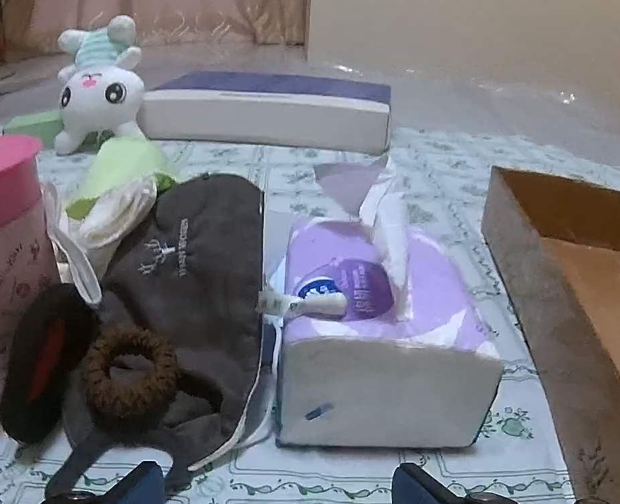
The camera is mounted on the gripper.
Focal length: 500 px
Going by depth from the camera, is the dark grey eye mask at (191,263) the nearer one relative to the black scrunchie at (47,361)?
nope
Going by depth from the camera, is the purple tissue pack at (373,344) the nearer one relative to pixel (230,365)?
yep
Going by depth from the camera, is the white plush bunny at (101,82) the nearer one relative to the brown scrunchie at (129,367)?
nope
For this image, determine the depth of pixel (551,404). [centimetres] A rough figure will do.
26 centimetres
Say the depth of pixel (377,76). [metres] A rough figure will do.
1.25 metres
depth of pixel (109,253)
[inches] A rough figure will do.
11 inches
